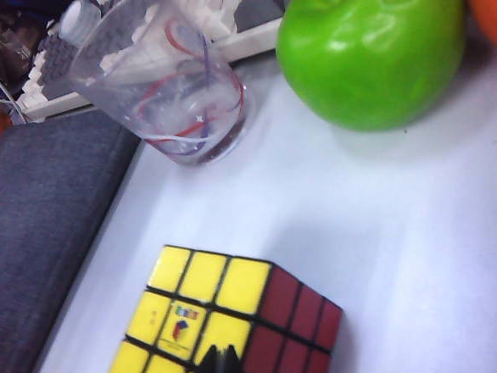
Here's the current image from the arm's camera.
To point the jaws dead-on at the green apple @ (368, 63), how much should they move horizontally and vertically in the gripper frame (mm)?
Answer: Right: 50 mm and up: 49 mm.
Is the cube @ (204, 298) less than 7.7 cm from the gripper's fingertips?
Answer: Yep.
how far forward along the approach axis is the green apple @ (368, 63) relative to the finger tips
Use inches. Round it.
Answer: 4 in.
